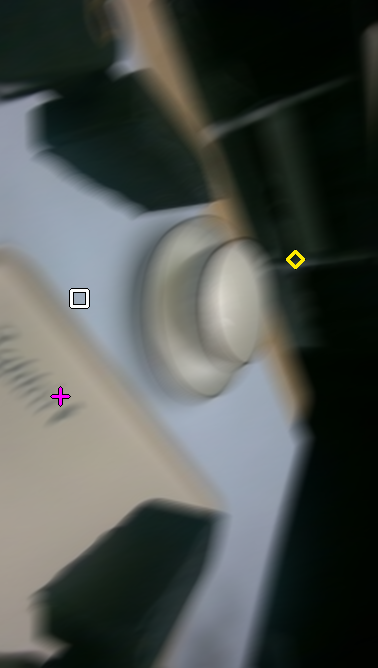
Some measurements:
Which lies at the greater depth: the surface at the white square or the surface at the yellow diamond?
the surface at the yellow diamond
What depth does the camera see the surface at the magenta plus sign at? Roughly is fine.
244 mm
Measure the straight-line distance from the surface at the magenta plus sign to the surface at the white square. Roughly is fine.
73 mm
